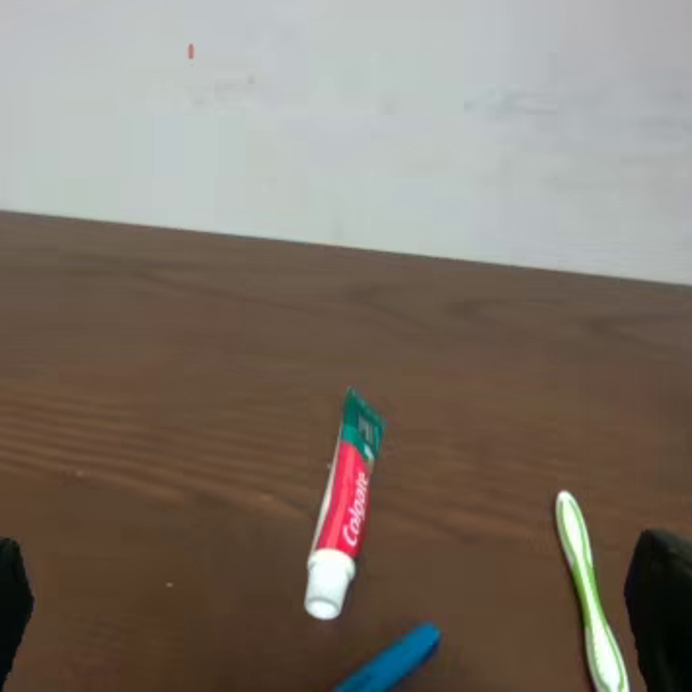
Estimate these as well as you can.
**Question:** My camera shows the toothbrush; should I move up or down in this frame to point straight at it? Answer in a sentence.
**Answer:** To face the toothbrush head-on, the arm should shift in its camera frame down.

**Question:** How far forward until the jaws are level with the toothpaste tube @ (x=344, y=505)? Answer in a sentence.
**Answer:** Along where the gripper points, the separation between its tips and the toothpaste tube @ (x=344, y=505) is 17.0 cm.

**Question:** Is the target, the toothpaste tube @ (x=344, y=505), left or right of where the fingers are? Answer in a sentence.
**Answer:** Relative to my fingers, the toothpaste tube @ (x=344, y=505) is on my right.

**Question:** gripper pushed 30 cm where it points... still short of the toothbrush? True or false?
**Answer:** false

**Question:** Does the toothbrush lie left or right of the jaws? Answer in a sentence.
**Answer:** The lateral correction needed for the toothbrush is to the right.

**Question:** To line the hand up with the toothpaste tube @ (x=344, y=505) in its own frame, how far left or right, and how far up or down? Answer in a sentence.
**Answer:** The in-plane displacement from the gripper axis to the toothpaste tube @ (x=344, y=505) amounts to 1.5 cm right and 13.3 cm down.

